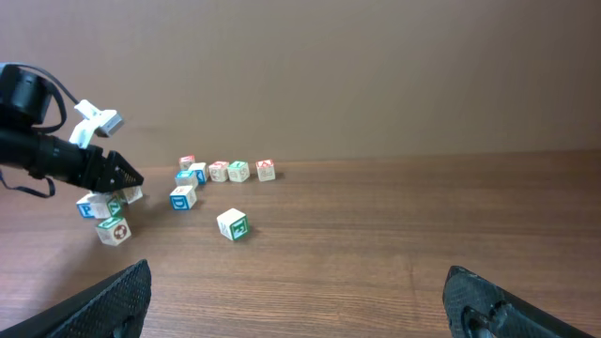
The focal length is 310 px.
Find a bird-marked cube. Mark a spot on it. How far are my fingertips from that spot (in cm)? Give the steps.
Where the fingertips would meet: pixel (297, 279), depth ≈ 9.5 cm
Bird-marked cube: pixel (182, 196), depth ≈ 50.2 cm
Ahead = object depth − fingertip depth = 50.2 − 9.5 = 40.7 cm
Right of the fingertips ≈ -19.0 cm
Down from the fingertips ≈ 1.3 cm
Total distance = √(ahead² + right² + down²) = √(40.7² + (-19.0)² + 1.3²) = 44.9 cm
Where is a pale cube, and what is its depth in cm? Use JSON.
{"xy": [266, 169], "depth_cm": 57.5}
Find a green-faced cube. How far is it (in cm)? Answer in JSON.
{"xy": [238, 172], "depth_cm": 58.2}
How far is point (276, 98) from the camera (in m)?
0.603
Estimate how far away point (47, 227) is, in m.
0.505
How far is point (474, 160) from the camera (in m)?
0.579
